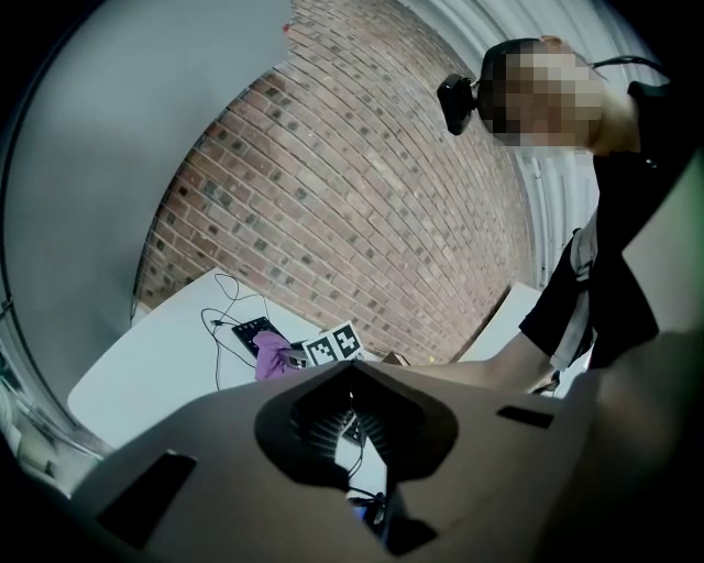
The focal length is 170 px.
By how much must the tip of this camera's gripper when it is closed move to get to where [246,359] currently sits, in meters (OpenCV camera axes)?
(-0.259, 0.139, 0.226)

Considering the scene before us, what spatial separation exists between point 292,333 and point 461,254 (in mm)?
999

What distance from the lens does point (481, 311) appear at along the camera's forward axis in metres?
1.216

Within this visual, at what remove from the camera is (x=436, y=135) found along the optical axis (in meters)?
0.591

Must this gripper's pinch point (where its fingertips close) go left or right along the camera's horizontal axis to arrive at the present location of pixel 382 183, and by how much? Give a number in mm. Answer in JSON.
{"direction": "right", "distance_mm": 116}

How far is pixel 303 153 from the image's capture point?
19.40 inches

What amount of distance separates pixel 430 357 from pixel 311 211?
960 mm

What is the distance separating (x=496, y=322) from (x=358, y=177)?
1594 millimetres

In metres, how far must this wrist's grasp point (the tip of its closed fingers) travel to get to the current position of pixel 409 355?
1.158

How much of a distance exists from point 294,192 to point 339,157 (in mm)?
214

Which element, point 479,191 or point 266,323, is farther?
point 479,191

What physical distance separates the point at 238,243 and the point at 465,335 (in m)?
1.742

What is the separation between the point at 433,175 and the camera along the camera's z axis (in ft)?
2.171

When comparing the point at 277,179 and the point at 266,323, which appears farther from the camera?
the point at 277,179

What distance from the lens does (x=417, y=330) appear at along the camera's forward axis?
997 mm

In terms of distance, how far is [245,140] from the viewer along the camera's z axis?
413 millimetres

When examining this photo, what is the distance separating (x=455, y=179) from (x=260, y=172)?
90.4 cm

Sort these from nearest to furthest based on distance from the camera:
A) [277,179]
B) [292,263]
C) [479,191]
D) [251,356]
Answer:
1. [251,356]
2. [277,179]
3. [292,263]
4. [479,191]

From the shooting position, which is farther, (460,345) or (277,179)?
(460,345)

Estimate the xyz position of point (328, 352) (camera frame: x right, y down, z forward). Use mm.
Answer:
(-41, 128, 273)

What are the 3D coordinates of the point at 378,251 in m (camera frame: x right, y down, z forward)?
(0.120, -0.124, 0.718)

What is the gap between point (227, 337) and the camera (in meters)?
0.342

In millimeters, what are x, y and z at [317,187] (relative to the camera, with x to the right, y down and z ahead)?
(-125, -336, 552)

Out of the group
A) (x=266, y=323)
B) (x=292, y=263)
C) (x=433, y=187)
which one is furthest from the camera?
(x=433, y=187)

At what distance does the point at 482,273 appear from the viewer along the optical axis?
1.027 m

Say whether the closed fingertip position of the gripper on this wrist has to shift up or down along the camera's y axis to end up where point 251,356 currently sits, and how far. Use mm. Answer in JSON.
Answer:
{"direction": "down", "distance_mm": 139}

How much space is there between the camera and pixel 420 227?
29.07 inches
